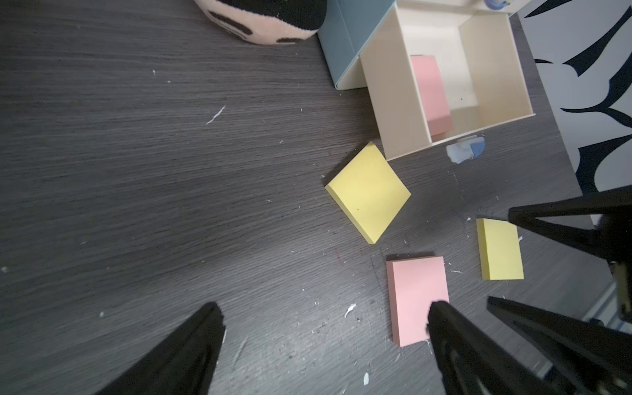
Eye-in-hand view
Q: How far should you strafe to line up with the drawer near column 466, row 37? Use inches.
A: 7.0 right
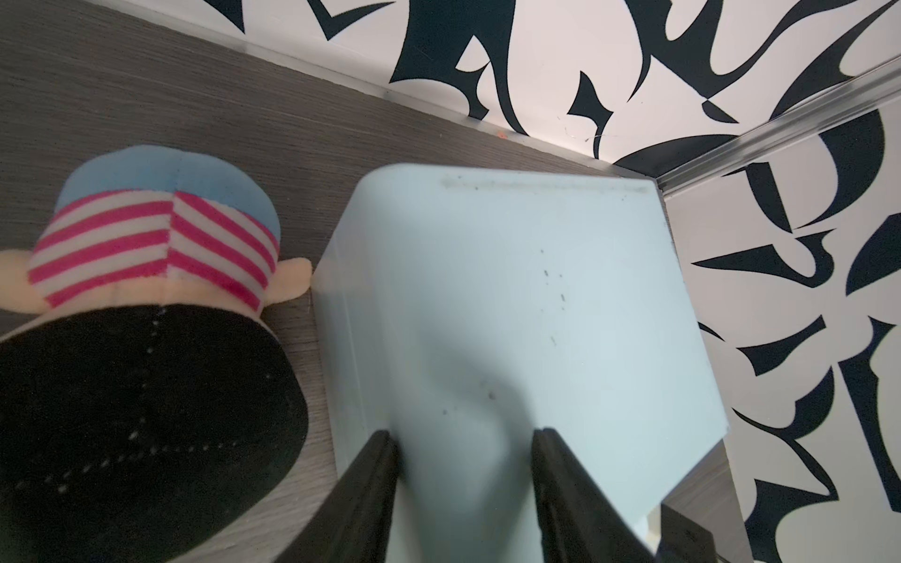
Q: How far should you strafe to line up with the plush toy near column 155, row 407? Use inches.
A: 4.0 left
